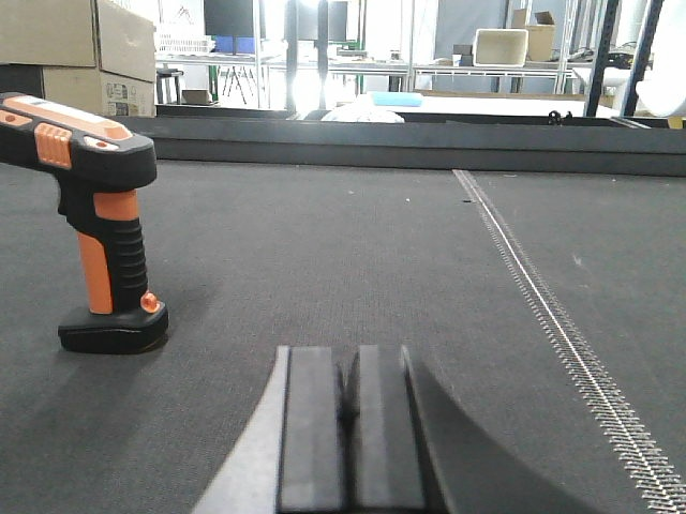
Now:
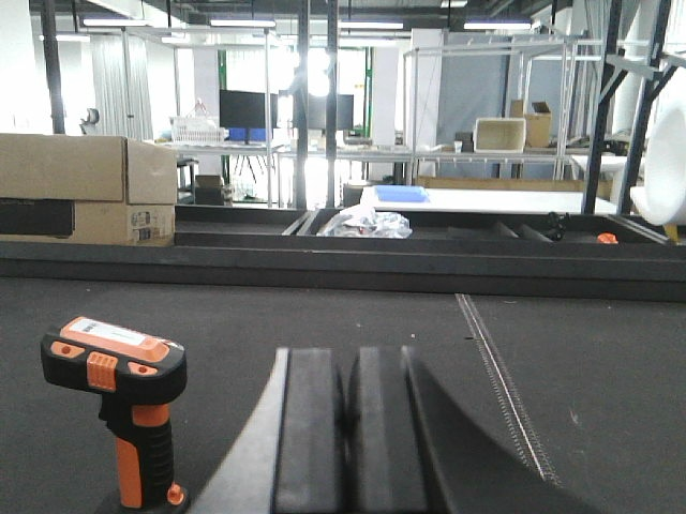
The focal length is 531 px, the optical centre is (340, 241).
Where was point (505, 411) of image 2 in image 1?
[504, 255]
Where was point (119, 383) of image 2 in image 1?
[75, 159]
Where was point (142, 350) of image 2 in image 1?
[100, 128]
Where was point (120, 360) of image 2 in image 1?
[75, 133]
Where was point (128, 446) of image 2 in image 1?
[92, 242]
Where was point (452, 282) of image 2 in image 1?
[450, 156]
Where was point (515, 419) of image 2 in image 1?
[515, 261]
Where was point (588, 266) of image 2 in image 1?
[595, 137]
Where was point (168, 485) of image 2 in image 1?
[142, 292]
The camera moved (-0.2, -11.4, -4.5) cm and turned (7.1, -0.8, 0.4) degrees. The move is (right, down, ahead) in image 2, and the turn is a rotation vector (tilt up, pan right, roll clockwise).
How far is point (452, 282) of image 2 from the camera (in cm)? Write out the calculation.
In image 1: (450, 156)
Lens distortion: small
Without the rotation = (450, 156) rotated by (-7.1, 0.8, -0.4) degrees = (456, 222)
Parallax in y = 222 - 282 = -60 px
Pixels from centre = 222 - 241 = -19 px
Depth = (focal length * move down - pixels from centre * move ahead) / parallax = (531 * (-11.4) - (-19) * (-4.5)) / (-60) = (-6053.4 - 85.5) / (-60) = -6138.9 / (-60) = 102.3 cm
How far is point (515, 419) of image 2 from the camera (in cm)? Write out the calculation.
In image 1: (515, 261)
Lens distortion: small
Without the rotation = (515, 261) rotated by (-7.1, 0.8, -0.4) degrees = (526, 327)
Parallax in y = 327 - 419 = -92 px
Pixels from centre = 327 - 241 = 86 px
Depth = (focal length * move down - pixels from centre * move ahead) / parallax = (531 * (-11.4) - 86 * (-4.5)) / (-92) = (-6053.4 - (-387)) / (-92) = -5666.4 / (-92) = 61.6 cm
